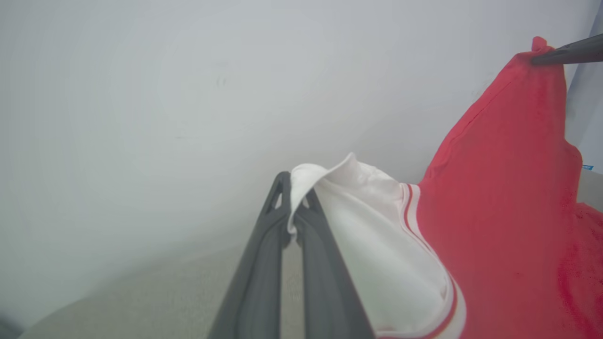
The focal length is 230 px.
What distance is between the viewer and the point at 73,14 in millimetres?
296

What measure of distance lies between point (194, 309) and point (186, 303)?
16mm

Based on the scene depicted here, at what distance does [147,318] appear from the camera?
0.902 feet

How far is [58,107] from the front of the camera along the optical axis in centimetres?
30.2

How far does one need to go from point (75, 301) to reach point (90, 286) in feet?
0.080

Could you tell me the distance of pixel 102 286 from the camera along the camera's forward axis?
1.089ft

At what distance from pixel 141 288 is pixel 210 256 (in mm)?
101

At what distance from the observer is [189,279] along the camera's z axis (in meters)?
0.323

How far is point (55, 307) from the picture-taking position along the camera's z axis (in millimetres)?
306

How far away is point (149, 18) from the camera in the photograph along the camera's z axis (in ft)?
1.055

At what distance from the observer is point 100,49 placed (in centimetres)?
30.8

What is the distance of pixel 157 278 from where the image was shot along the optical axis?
0.333 metres

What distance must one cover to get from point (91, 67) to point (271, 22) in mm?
265

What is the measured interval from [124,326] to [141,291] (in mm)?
49

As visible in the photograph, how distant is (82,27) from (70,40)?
24 mm

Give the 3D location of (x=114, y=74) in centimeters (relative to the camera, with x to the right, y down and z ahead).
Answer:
(-26.4, -12.3, 31.4)

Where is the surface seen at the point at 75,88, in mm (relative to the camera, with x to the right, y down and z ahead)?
(-316, -101, 304)

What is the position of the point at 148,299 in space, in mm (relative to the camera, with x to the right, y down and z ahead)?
(-208, 188, 299)
